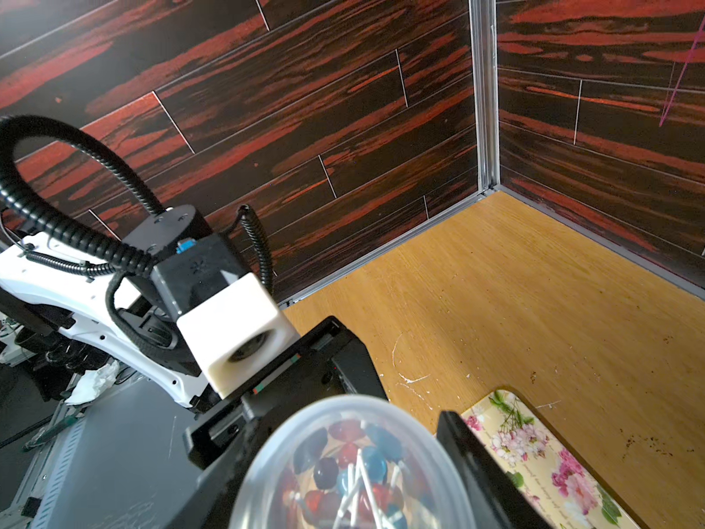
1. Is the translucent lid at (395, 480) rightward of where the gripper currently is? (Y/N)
Y
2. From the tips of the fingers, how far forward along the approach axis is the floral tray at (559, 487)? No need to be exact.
14 centimetres
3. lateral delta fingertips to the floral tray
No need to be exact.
25 centimetres to the right
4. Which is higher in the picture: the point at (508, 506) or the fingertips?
the fingertips
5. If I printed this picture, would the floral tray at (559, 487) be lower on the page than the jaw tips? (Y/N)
Y
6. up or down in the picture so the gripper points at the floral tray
down
